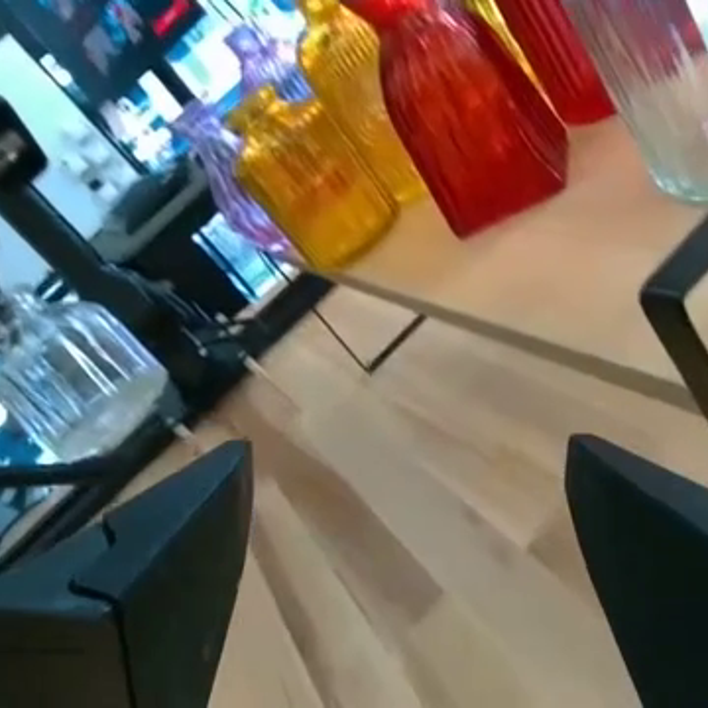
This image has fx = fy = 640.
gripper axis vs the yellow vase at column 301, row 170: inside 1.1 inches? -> No.
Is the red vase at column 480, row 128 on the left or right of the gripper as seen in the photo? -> From what I can see, right.
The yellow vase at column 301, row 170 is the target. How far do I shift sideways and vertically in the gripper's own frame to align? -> Shift 1.4 inches to the left and 1.2 inches up.
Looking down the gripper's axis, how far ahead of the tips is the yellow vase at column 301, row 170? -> Close to 9.5 inches.
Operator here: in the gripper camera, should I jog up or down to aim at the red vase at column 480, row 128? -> Move the hand up.
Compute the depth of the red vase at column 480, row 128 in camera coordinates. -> It's roughly 9.9 inches from the lens.
